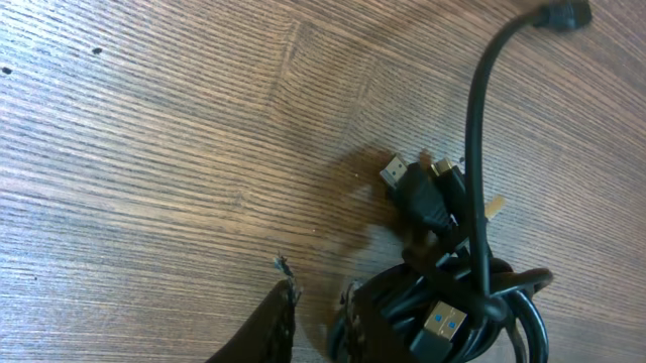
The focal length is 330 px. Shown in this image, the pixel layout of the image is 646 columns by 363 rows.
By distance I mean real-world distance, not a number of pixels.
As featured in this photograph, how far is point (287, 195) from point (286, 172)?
0.010 meters

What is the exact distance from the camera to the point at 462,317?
126 millimetres

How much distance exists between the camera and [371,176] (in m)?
0.158

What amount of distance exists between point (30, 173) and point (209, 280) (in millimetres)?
77

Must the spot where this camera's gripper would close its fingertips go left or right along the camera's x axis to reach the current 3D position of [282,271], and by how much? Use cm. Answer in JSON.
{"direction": "left", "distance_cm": 1.9}

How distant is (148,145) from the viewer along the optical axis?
12.5cm

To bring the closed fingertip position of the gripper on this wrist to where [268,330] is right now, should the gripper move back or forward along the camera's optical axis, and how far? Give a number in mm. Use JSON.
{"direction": "back", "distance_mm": 32}

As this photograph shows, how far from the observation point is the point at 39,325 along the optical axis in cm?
12.9

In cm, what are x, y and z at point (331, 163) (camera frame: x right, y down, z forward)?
(0.4, -0.9, 15.0)

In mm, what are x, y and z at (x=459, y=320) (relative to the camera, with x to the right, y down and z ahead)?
(53, 53, 126)

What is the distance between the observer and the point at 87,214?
12.4 centimetres

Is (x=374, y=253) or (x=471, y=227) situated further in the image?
(x=374, y=253)

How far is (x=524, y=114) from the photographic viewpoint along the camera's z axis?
0.585 feet

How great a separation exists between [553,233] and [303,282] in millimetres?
167

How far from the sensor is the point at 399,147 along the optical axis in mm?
159

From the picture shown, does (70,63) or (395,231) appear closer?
(70,63)

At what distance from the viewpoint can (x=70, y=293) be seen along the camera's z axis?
129mm

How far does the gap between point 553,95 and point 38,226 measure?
9.87 inches

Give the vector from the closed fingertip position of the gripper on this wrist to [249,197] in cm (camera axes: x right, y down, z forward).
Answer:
(-3.1, -2.7, 4.7)

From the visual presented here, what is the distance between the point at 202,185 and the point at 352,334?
0.095 m

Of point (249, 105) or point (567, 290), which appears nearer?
point (249, 105)

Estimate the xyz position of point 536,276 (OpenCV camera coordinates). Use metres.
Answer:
(0.090, 0.040, 0.136)

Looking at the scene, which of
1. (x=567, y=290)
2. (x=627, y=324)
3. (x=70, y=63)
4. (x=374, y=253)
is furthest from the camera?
(x=627, y=324)

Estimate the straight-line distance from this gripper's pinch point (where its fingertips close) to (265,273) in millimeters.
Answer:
65

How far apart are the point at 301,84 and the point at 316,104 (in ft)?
0.035

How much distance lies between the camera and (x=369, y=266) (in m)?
0.171

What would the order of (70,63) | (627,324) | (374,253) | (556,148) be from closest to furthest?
(70,63) → (374,253) → (556,148) → (627,324)
